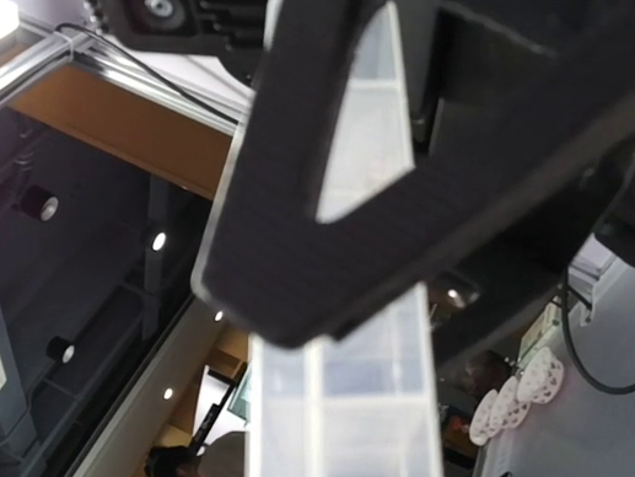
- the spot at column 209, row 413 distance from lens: 3587 mm
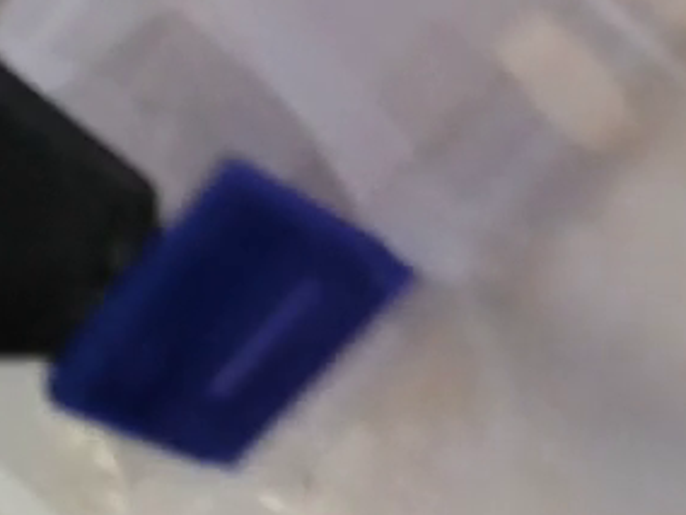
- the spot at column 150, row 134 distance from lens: 153 mm
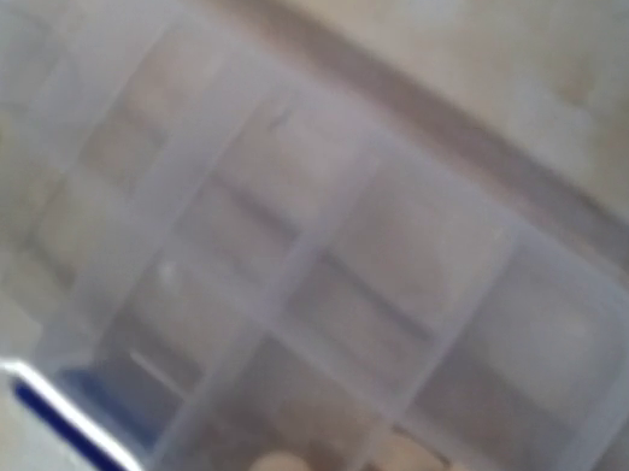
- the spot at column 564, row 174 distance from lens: 103 mm
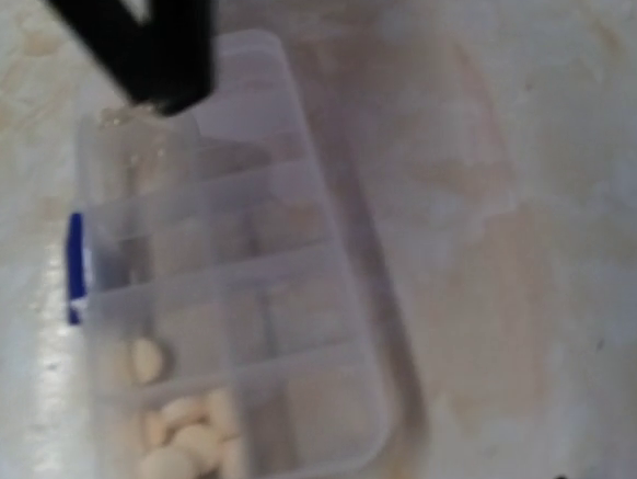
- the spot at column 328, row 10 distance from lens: 199 mm
